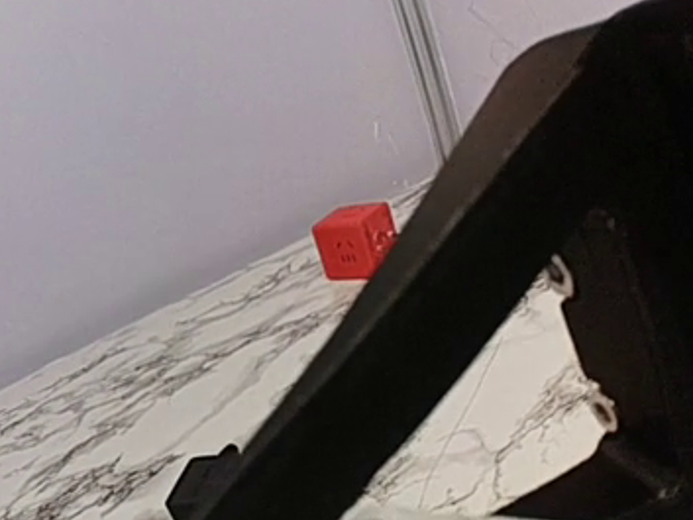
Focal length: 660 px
What's the range from the camera to the surface at 81,407? Reply in plain English.
The surface at 81,407 has a depth from the camera of 552 mm.
Estimate the real-world distance between the surface at 81,407 and the surface at 211,438. Reply in plain English.
The surface at 211,438 lies at a distance from the surface at 81,407 of about 177 mm.
Let me know the depth of the surface at 105,395. Reply in plain English.
The distance from the camera to the surface at 105,395 is 565 mm.
So how far is the surface at 105,395 from the surface at 478,165? Reply in plain English.
The estimated distance from the surface at 478,165 to the surface at 105,395 is 567 mm.
How far do you reckon the surface at 332,466 is from the surface at 525,322? Reply in plain English.
Measured point to point, the surface at 332,466 and the surface at 525,322 are 443 mm apart.
Judge whether the surface at 525,322 lies more than 760 mm away from the camera. (Y/N)
N
Taking the surface at 332,466 as the closer one, how much farther is the surface at 65,146? Reply in plain English.
In this image, the surface at 65,146 is behind the surface at 332,466 by roughly 633 mm.
Find the depth of the surface at 211,438. Reply in plain English.
The surface at 211,438 has a depth from the camera of 448 mm.
